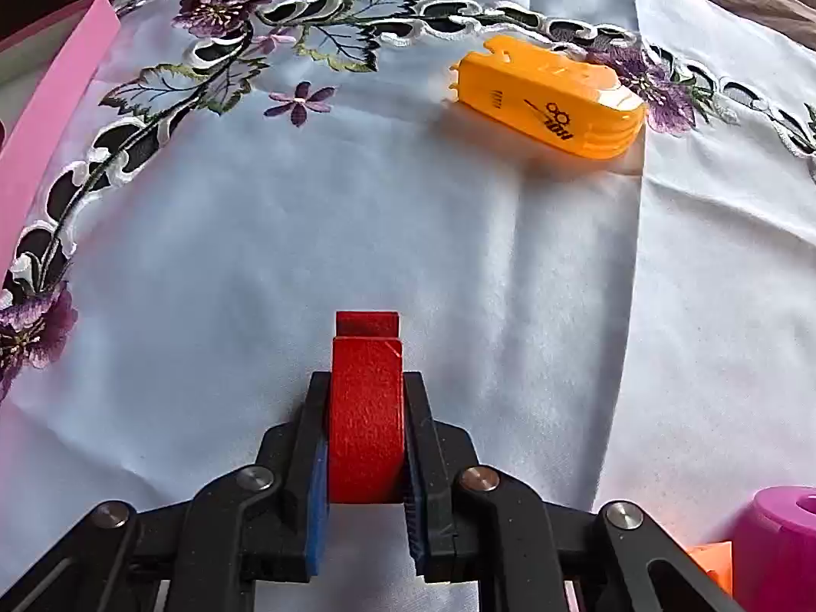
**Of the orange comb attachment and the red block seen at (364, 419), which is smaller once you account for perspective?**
the red block

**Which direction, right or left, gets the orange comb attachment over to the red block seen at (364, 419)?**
left

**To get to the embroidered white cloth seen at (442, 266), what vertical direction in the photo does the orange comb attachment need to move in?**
down

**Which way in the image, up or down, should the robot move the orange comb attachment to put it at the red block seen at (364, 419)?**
down

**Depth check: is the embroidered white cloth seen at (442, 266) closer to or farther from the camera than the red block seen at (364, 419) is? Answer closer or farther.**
farther

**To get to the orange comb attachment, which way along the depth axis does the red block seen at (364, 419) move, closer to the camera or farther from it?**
farther

